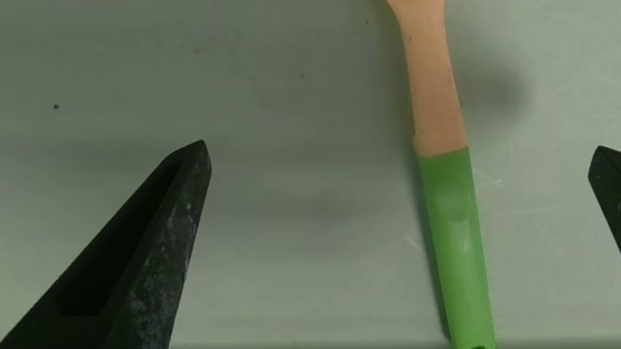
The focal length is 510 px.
- Estimate the distance that separates the green handle at (459,257) and the pale green tray at (89,44).
A. 68 mm
B. 118 mm
C. 206 mm
- B
- camera to the green handle at (459,257) distance pls
A. 148 mm
B. 302 mm
- A
- I want to know how far the pale green tray at (89,44) is from the camera.
A. 1165 mm
B. 141 mm
C. 285 mm
D. 576 mm
- B
- i need the depth for the spot at (327,280)
A. 164 mm
B. 103 mm
- A
